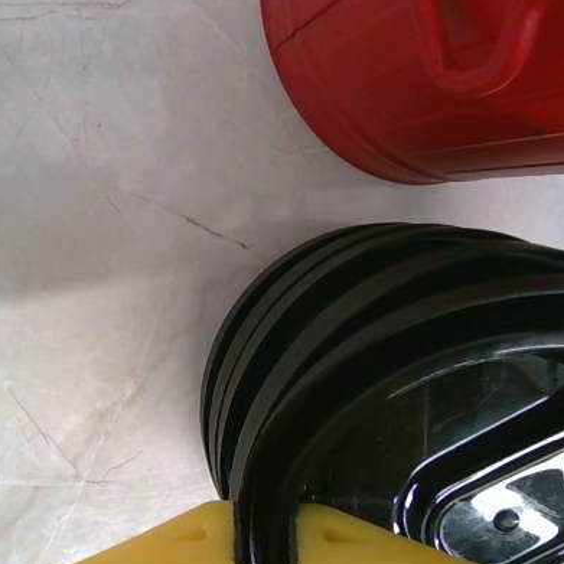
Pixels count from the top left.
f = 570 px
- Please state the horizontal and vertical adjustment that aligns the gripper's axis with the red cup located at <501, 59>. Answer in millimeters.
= right 29, then up 71
